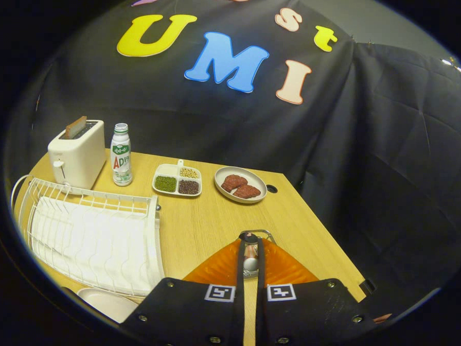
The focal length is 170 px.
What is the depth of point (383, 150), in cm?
67.1
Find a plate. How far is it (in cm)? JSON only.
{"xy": [228, 170], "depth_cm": 62.8}
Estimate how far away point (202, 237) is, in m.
0.363
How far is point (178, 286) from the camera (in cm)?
6.2
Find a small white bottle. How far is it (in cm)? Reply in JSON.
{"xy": [120, 143], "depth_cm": 30.8}
